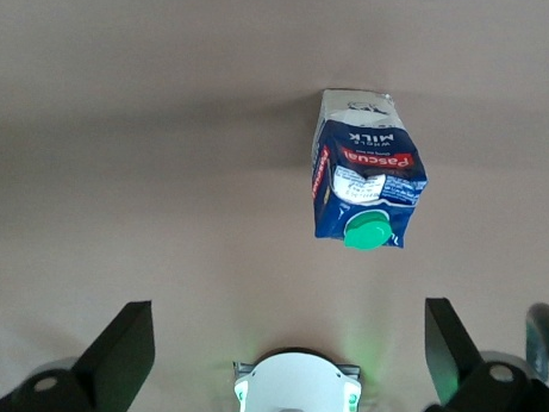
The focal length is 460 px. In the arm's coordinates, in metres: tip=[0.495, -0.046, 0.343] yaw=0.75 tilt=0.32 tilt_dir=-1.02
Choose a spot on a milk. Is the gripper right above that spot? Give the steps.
Milk: pixel (366, 179)
Where the gripper would land: (326, 57)
Gap right in the picture ≈ 0.034 m
Gap up in the picture ≈ -0.032 m
Picture right, in the arm's axes = (cos(yaw), sin(yaw)) = (cos(0.75), sin(0.75)) = (0.732, 0.682)
Picture up, in the arm's axes = (-sin(yaw), cos(yaw)) = (-0.682, 0.732)
Move = gap right * picture right + gap up * picture up = 0.034 * (0.732, 0.682) + (-0.032) * (-0.682, 0.732) = (0.047, 0.000) m
Target = tip + move = (0.495, -0.046) + (0.047, 0.000) = (0.542, -0.046) m
Distance to move = sqrt(0.047^2 + 0.000^2) = 0.047 m
Lined up (within 0.02 m)? 0.047 >= 0.02, so no
